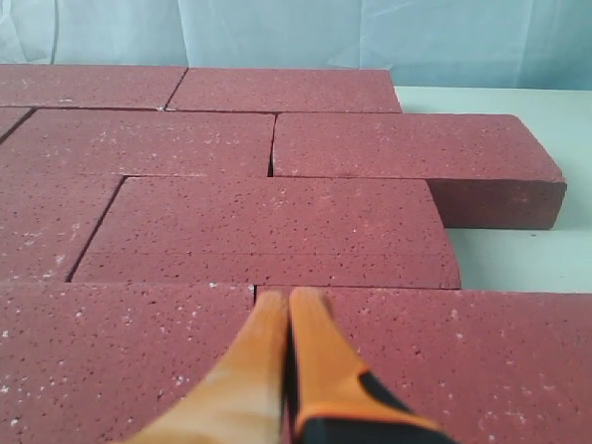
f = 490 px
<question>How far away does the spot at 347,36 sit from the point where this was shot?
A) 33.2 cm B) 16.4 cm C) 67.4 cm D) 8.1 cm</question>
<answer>C</answer>
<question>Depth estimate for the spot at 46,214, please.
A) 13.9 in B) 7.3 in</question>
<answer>A</answer>
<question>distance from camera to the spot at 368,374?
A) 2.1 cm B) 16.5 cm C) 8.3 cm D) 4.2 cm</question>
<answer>C</answer>
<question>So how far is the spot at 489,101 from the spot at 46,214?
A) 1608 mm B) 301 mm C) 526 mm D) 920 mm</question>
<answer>C</answer>
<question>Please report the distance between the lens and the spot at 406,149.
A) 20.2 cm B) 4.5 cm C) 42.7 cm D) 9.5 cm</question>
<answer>C</answer>
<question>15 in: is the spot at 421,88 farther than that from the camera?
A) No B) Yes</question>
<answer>B</answer>
